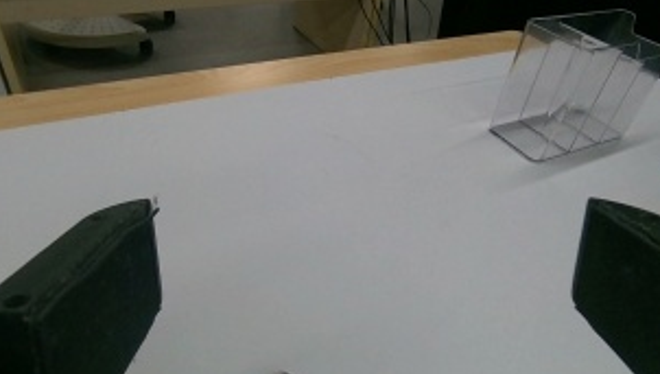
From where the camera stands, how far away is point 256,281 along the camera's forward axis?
10.65 inches

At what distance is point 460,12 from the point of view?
4.884ft

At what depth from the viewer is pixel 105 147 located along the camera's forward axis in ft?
1.158

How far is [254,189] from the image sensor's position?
0.334 meters

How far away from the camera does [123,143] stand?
0.359 m

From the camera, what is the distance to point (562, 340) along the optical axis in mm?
262

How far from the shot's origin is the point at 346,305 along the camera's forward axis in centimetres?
26.5

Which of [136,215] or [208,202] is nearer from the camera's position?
[136,215]

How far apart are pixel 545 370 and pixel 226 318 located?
168 mm

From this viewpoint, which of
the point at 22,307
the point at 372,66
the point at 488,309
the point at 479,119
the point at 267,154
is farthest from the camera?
the point at 372,66

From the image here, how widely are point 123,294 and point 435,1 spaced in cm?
197.9

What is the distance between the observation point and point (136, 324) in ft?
0.269

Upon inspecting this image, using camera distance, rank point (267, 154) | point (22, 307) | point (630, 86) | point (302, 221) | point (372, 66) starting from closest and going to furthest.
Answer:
point (22, 307), point (302, 221), point (267, 154), point (630, 86), point (372, 66)

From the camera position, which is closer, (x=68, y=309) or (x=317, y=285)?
(x=68, y=309)

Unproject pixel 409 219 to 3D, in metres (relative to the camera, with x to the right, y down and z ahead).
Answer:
(0.055, 0.023, 0.328)

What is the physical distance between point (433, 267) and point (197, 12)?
2259 mm

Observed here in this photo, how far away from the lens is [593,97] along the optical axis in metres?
0.382

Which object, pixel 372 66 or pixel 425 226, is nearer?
pixel 425 226

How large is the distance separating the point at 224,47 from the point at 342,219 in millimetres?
1827

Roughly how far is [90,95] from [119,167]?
0.483 ft

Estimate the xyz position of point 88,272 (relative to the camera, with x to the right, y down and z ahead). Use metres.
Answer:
(-0.035, 0.012, 0.068)

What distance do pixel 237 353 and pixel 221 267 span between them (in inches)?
2.25

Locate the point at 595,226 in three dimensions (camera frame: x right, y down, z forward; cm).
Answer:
(4.9, 0.7, 8.9)
